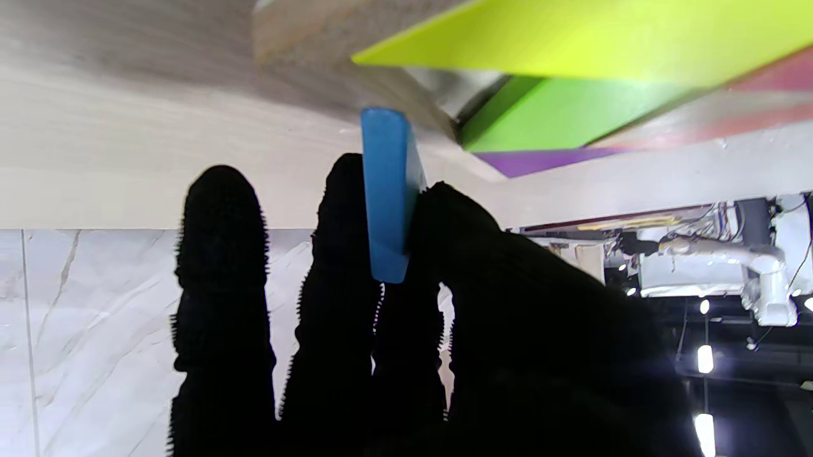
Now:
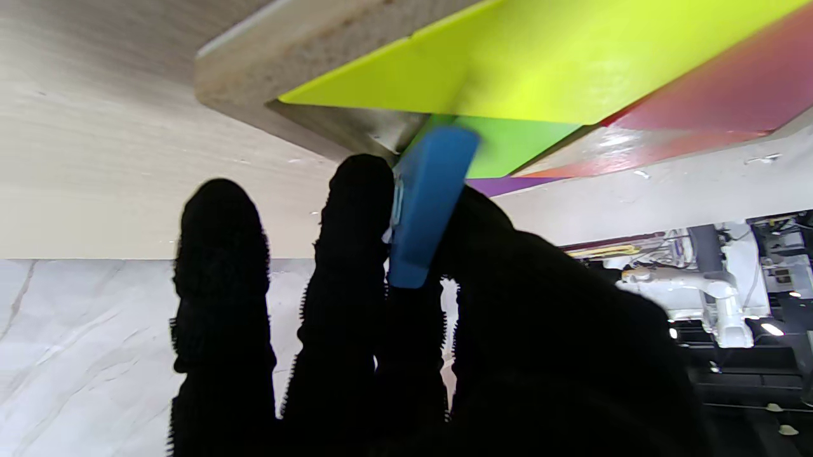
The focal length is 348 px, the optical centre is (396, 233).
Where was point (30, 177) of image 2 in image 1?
[70, 152]
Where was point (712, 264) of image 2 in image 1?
[759, 238]
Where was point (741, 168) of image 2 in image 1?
out of view
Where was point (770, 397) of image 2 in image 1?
[806, 374]
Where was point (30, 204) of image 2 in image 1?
[71, 179]
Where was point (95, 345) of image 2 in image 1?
[140, 311]
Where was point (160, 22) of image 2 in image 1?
out of view
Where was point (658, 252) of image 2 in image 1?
[699, 223]
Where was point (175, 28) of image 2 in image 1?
out of view
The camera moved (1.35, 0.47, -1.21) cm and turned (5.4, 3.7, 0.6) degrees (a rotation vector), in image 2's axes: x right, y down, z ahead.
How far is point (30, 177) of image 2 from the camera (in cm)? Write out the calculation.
Match in image 1: (70, 152)
Lens distortion: small
With the camera's turn undone = (70, 152) rotated by (-5.4, -3.7, -0.6) degrees = (31, 185)
Shift in y = 185 - 177 = 8 px, too small to triangulate
Estimated depth: about 12.8 cm
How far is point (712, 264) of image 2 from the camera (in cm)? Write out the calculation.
Match in image 1: (759, 238)
Lens distortion: small
With the camera's turn undone = (759, 238) rotated by (-5.4, -3.7, -0.6) degrees = (717, 266)
Shift in x = 717 - 712 = 5 px, too small to triangulate
Estimated depth: about 140.8 cm
